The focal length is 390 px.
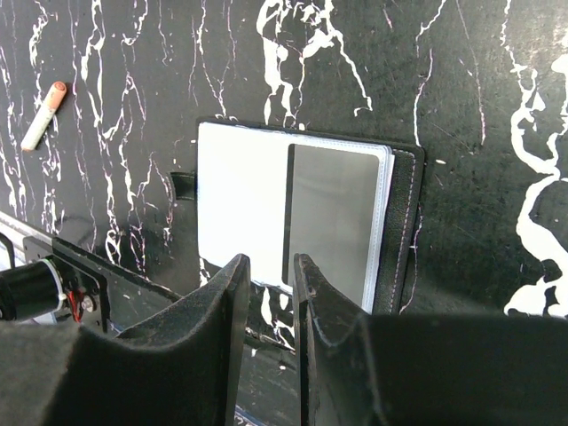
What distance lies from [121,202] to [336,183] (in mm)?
235

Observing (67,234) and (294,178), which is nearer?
(294,178)

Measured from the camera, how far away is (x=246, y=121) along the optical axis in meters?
0.244

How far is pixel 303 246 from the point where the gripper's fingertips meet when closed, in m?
0.074

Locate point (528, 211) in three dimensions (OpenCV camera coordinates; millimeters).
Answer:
(103, -1, 159)

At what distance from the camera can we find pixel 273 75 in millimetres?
225

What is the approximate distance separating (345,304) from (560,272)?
116mm

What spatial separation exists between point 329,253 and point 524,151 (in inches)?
4.07

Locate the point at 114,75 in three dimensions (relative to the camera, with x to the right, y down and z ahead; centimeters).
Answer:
(-14.2, -11.5, 32.4)

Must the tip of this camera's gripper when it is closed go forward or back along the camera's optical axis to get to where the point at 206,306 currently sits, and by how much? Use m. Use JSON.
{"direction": "back", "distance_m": 0.055}

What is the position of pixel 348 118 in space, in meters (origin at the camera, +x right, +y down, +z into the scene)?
(0.034, -0.049, 0.201)

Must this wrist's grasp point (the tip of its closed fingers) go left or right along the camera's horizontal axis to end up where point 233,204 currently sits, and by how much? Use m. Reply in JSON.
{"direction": "left", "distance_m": 0.026}

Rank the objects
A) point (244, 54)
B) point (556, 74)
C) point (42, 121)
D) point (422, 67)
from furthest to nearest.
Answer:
point (42, 121), point (244, 54), point (422, 67), point (556, 74)

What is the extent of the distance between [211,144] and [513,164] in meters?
0.171

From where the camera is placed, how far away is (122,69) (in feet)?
1.033

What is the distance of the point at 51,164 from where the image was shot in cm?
43.1

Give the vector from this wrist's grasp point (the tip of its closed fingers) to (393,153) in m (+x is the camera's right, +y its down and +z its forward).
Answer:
(0.058, -0.048, 0.033)

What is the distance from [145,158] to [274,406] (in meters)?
0.220

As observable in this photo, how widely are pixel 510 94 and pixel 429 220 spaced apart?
0.064 meters

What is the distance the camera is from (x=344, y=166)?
0.635 feet

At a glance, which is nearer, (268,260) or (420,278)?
(420,278)

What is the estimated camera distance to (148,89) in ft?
0.979

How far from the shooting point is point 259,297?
266mm

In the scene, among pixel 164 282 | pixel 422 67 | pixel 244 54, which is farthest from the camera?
pixel 164 282

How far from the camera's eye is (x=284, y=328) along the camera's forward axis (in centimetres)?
25.8

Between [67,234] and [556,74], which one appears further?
[67,234]

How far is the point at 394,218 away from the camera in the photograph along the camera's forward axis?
19.0cm
